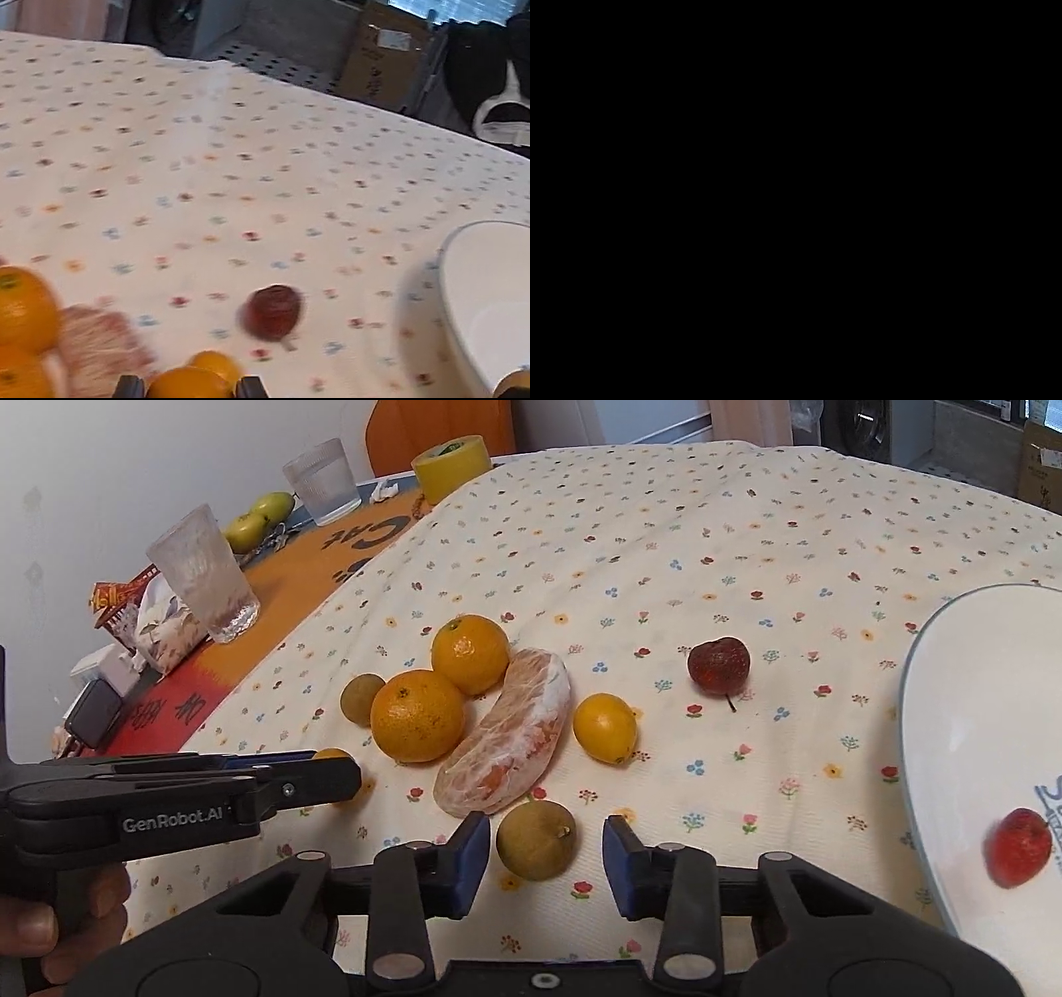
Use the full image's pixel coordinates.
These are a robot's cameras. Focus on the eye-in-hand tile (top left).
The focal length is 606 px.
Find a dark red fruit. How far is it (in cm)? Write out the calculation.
Location: (272, 311)
Edges: (254, 338), (289, 286)
Size in pixels = sqrt((289 - 254)^2 + (338 - 286)^2) = 63 px
Physical size ≈ 3.0 cm
Distance = focal length * physical size / size in pixels = 606 * 3.0 / 63 = 28.9 cm
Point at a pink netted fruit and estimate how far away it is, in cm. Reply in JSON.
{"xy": [101, 352], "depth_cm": 23.1}
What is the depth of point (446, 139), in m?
0.541
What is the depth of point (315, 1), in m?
2.581
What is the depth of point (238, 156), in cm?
40.7
